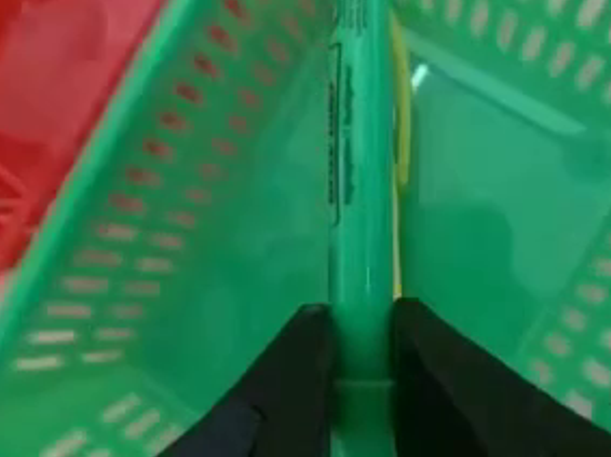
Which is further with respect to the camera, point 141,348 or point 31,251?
point 141,348

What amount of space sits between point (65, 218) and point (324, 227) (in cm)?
7.0

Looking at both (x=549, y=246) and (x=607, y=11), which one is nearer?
(x=607, y=11)

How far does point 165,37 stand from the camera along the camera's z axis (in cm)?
13.4

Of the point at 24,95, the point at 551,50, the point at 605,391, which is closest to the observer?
the point at 605,391

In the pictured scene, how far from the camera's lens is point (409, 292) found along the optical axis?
0.585 ft

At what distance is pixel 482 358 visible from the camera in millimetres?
85

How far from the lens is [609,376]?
0.422ft

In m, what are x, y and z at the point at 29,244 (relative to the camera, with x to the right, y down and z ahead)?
(-0.056, 0.003, 0.141)

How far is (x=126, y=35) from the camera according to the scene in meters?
0.196

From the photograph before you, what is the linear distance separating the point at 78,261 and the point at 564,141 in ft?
0.388

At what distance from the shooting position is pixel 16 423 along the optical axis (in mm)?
146

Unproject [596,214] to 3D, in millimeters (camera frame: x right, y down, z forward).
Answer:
(70, -3, 171)

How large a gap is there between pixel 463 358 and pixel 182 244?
0.106m

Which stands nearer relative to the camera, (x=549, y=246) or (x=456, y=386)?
(x=456, y=386)

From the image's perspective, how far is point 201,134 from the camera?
0.527 feet

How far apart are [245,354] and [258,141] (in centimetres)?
5.6

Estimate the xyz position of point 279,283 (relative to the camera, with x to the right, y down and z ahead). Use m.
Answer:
(-0.007, 0.014, 0.184)

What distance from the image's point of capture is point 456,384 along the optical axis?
0.077m

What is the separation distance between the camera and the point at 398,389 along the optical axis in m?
0.093

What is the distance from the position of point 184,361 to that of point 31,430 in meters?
0.047

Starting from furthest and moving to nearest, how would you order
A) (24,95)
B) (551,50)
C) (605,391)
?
(24,95) > (551,50) > (605,391)

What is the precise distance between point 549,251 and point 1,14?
0.556ft
